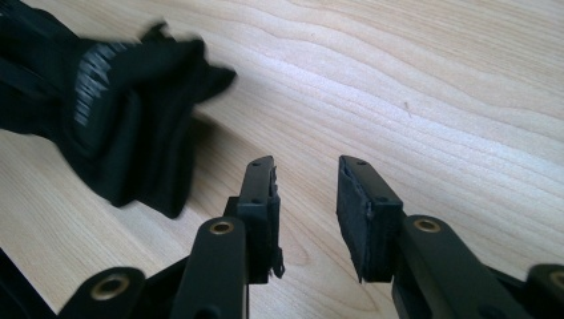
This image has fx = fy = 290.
Q: How far do you reckon point <428, 52> is from the glove @ <125, 120>?
A: 16.9 cm
Q: Along the viewing direction, how far away is the glove @ <125, 120>?
A: 13.6 cm
Q: Depth of point <452, 188> from the viewer?
A: 14.6 cm
Q: Checking: how far is point <428, 52> from my camera right now?
A: 16.8 cm
Q: In terms of depth, which comes first from the camera: point <21, 136> or point <399, 137>?
A: point <399, 137>
Q: Need to know if point <325, 225> is further from the camera than point <246, 122>.
A: no
Q: How far does the camera sit from point <438, 177>?
A: 14.9 cm
Q: Next, the distance between point <21, 136> and point <325, 225>.
A: 24.4 cm
